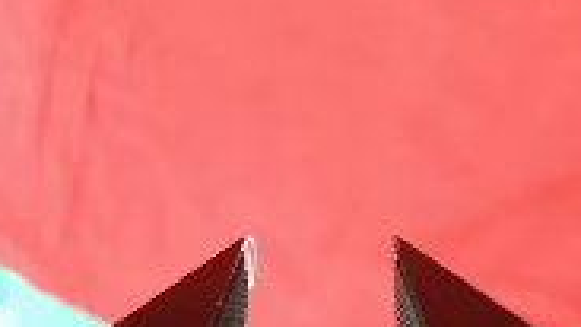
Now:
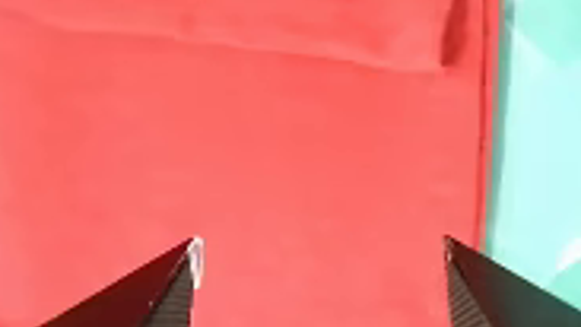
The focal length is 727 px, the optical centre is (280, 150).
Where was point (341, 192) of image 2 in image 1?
[461, 249]
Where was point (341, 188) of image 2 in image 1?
[462, 246]
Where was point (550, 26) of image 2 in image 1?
out of view
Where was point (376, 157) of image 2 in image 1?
[511, 220]
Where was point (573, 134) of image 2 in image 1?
out of view
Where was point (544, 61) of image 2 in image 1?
out of view
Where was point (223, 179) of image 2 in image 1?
[330, 213]
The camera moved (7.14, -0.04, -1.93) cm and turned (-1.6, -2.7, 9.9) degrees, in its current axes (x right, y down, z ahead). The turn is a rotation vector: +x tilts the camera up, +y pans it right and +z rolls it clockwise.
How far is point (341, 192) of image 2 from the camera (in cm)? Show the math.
Match in image 1: (461, 249)
Lens distortion: small
With the camera's turn undone = (461, 249) rotated by (1.6, 2.7, -9.9) degrees = (510, 194)
Parallax in x = 510 - 341 = 169 px
Pixels from centre = 510 - 280 = 230 px
Depth = (focal length * move right - pixels from centre * move ahead) / parallax = (727 * 7.14 - 230 * (-1.93)) / 169 = (5190.78 - (-443.9)) / 169 = 5634.68 / 169 = 33.3 cm
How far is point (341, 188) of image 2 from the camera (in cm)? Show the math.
Match in image 1: (462, 246)
Lens distortion: small
With the camera's turn undone = (462, 246) rotated by (1.6, 2.7, -9.9) degrees = (510, 191)
Parallax in x = 510 - 341 = 169 px
Pixels from centre = 510 - 280 = 230 px
Depth = (focal length * move right - pixels from centre * move ahead) / parallax = (727 * 7.14 - 230 * (-1.93)) / 169 = (5190.78 - (-443.9)) / 169 = 5634.68 / 169 = 33.3 cm
